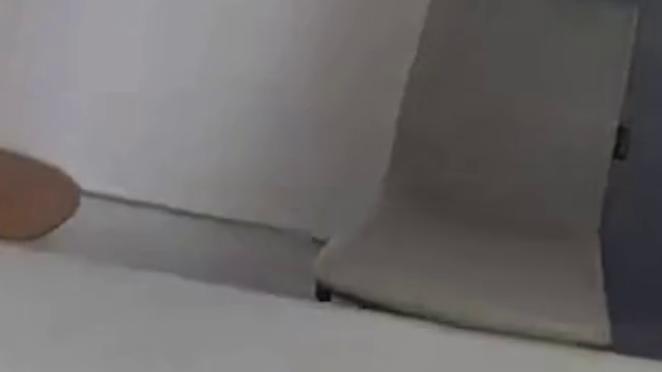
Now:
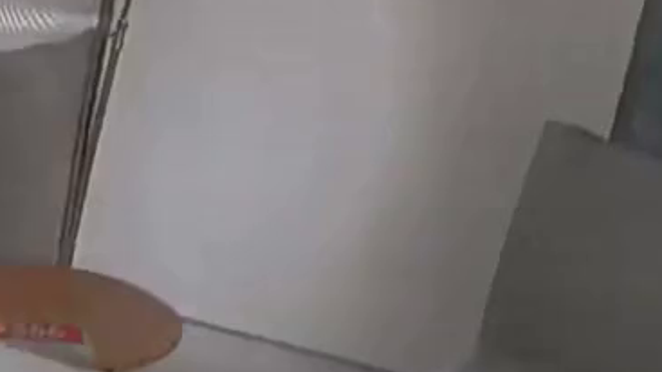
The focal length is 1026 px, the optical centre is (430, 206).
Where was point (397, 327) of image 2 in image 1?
[299, 183]
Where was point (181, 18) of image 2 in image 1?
out of view
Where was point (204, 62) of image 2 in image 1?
out of view
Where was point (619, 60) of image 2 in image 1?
out of view
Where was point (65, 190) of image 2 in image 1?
out of view
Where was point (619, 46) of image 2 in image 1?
out of view
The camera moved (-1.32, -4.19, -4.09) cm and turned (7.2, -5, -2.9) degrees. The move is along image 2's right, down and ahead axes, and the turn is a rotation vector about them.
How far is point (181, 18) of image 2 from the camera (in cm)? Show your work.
Match in image 1: out of view, so can't triangulate
Depth ≈ 265.5 cm
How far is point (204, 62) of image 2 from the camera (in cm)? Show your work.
Match in image 1: out of view, so can't triangulate
Depth ≈ 266.8 cm
